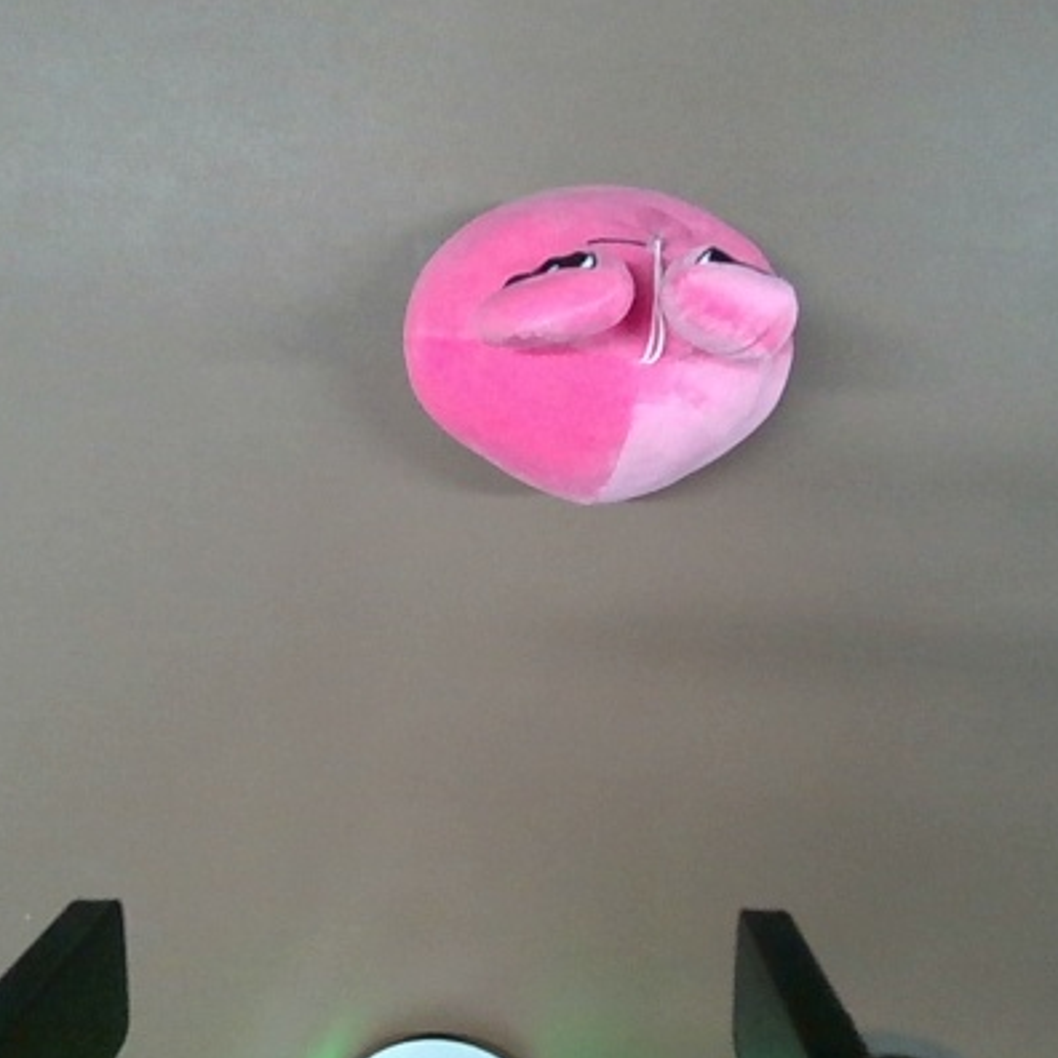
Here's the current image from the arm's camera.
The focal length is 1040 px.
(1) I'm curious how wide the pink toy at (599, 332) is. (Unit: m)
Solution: 0.162 metres
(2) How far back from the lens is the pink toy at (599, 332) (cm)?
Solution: 41.6 centimetres
